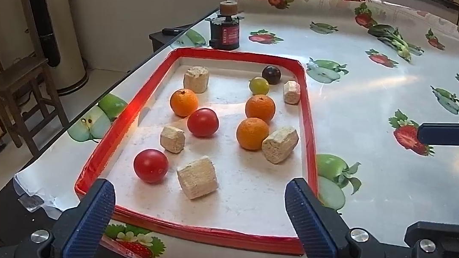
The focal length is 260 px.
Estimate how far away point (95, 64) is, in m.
2.163
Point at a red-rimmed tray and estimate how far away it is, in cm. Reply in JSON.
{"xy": [244, 215], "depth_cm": 21.0}
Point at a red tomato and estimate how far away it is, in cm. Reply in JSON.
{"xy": [152, 163], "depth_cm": 23.1}
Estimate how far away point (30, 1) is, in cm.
144.5
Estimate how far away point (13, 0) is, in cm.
152.7
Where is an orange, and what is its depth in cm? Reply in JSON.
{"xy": [251, 132], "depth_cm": 26.1}
